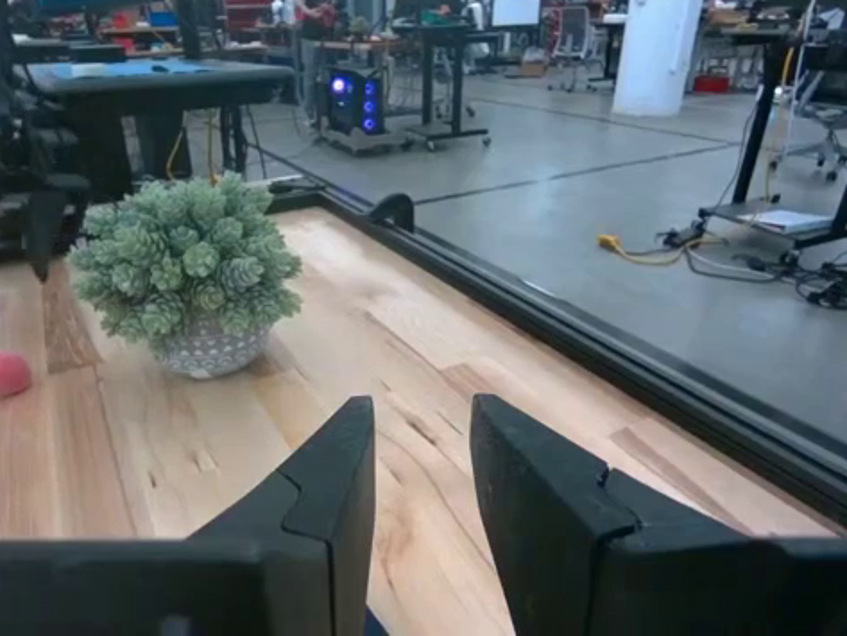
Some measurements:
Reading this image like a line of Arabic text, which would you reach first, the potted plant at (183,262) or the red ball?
The potted plant
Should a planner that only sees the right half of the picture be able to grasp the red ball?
No
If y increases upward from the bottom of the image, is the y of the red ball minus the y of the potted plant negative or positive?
Negative
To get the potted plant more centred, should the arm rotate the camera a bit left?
Yes
